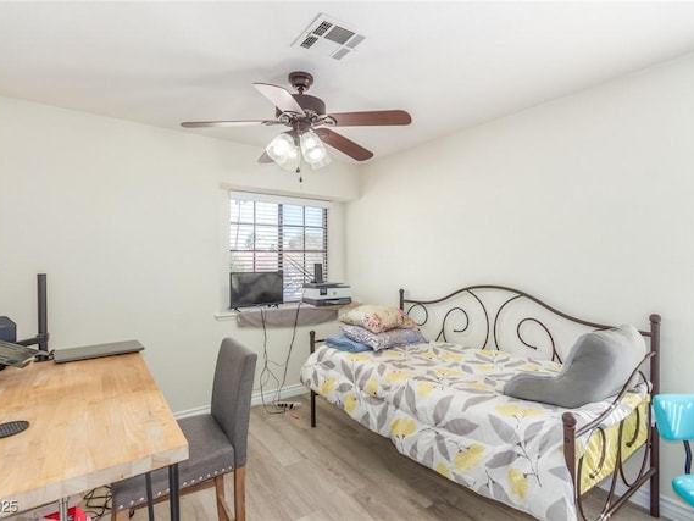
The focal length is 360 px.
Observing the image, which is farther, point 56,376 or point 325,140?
point 325,140

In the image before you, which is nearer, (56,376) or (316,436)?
(56,376)

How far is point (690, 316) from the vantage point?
1.88 metres

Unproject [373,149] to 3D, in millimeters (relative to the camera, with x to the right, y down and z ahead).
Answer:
(254, -1058, 3415)

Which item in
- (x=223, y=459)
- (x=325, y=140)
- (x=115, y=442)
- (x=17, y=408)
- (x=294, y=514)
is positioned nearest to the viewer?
(x=115, y=442)

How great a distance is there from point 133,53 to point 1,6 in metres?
0.49

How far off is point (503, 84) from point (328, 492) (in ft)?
8.62

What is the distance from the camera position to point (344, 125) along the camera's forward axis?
2.00m

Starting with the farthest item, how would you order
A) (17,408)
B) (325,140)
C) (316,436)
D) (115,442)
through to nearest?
(316,436) → (325,140) → (17,408) → (115,442)

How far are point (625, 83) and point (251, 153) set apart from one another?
2.75 meters

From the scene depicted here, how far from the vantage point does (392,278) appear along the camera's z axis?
359cm

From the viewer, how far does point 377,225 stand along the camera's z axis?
3.75m

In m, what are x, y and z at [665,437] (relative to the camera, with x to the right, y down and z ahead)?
(1.39, 0.77, 1.60)

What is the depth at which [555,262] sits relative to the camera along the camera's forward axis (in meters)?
2.39

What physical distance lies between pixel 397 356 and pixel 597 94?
209cm

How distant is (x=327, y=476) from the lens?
221 cm

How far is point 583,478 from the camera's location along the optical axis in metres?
1.46

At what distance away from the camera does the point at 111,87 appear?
215cm

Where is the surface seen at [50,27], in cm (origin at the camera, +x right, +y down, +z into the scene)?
(-135, -106, 160)

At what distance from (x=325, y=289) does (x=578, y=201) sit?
209 centimetres

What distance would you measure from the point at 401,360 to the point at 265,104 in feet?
6.52

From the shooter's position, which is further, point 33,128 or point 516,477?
point 33,128

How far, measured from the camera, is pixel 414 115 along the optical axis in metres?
2.63
